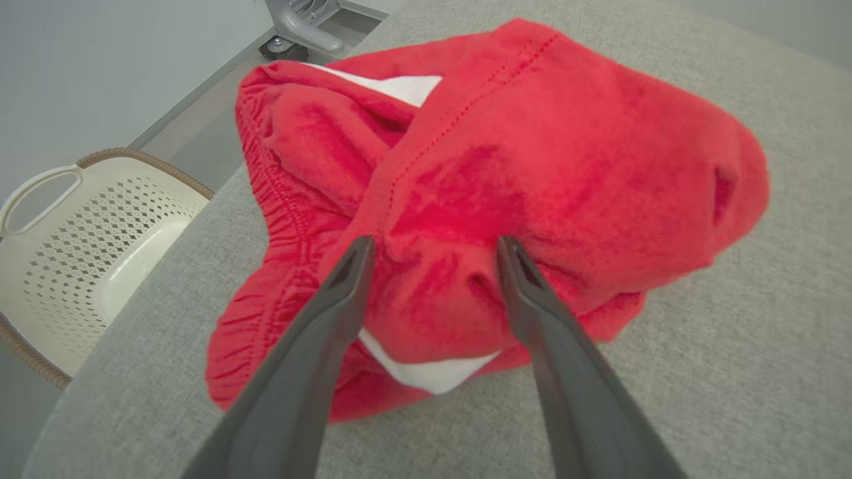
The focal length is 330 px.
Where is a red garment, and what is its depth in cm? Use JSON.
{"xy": [557, 152], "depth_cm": 9.9}
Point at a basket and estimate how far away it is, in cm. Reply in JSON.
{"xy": [78, 258], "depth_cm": 42.3}
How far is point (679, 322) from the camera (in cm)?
12.0
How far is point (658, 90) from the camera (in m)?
0.101
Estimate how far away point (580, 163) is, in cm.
9.8
